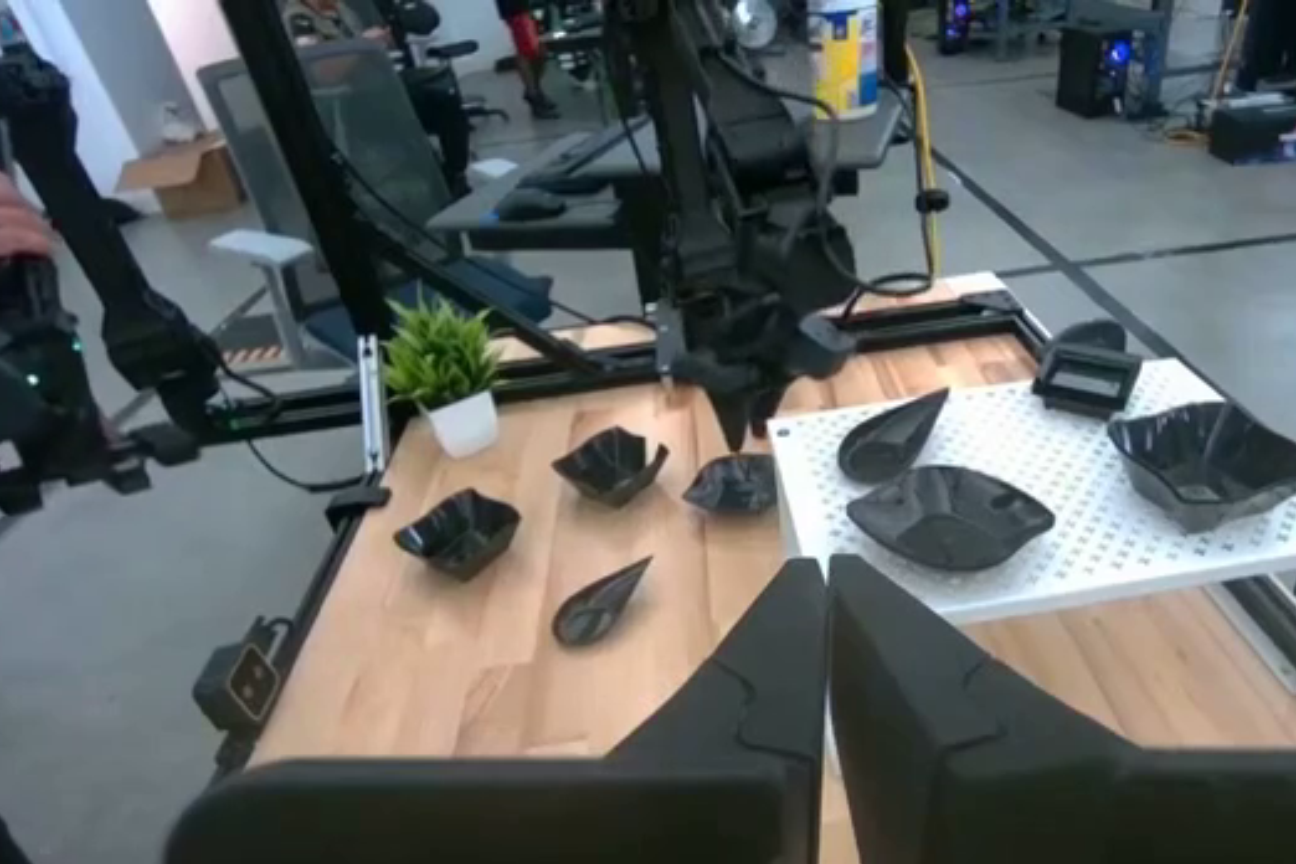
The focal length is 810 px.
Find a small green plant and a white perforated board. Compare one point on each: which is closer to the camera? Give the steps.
Small green plant: at (440, 351), depth ≈ 78.6 cm
White perforated board: at (1118, 554), depth ≈ 44.6 cm
Compare the depths: 44.6 < 78.6
Closer to the camera: white perforated board
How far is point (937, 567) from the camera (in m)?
0.427
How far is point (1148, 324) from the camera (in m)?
2.640
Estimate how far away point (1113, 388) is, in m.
0.551
